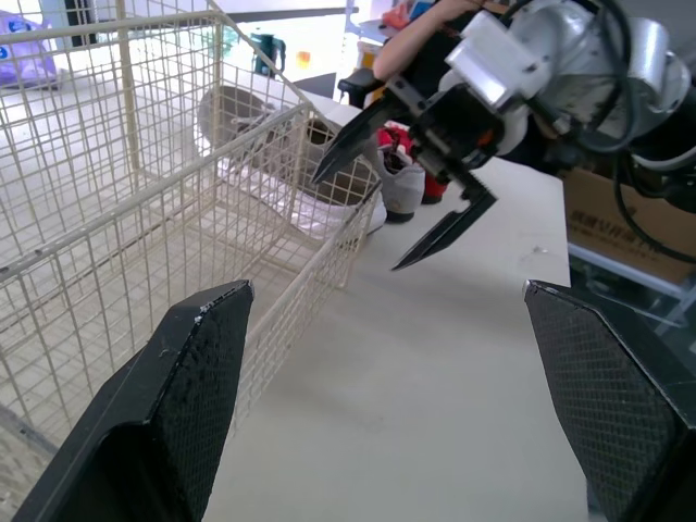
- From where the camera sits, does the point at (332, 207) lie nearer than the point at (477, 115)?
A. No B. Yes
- A
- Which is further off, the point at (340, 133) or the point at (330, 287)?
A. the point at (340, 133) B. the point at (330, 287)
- B
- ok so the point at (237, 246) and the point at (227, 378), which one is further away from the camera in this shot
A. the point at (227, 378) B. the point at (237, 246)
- B
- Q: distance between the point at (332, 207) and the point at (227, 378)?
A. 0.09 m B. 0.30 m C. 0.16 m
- B
